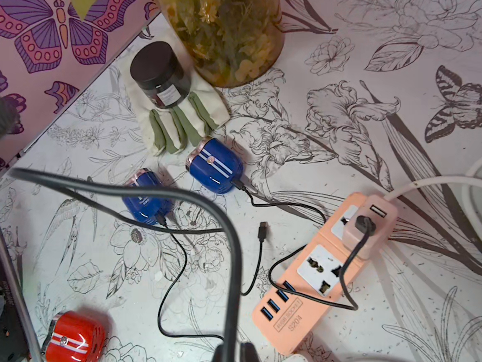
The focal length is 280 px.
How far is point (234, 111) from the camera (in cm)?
40.9
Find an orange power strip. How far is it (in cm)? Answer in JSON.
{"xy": [312, 275], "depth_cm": 26.6}
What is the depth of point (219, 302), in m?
0.317
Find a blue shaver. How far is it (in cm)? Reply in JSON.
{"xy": [214, 166], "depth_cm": 34.7}
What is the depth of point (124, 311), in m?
0.353
